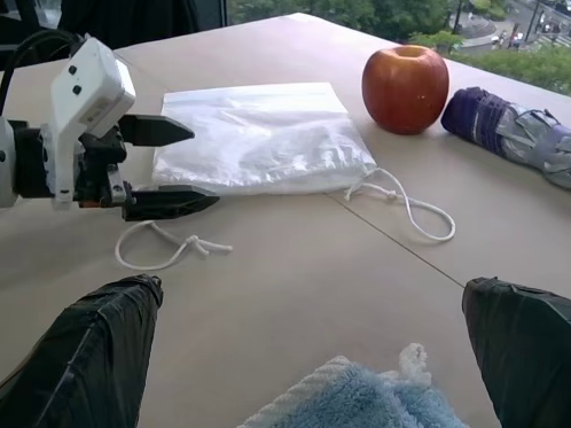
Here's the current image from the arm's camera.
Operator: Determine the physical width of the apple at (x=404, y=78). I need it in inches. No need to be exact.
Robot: That'd be about 3 in.
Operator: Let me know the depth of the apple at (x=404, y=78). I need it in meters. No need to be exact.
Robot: Depth: 0.43 m.
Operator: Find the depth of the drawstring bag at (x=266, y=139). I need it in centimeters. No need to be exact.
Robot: I'd say 46 cm.
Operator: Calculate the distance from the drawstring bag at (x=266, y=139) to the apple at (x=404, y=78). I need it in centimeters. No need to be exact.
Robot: My estimate is 14 cm.
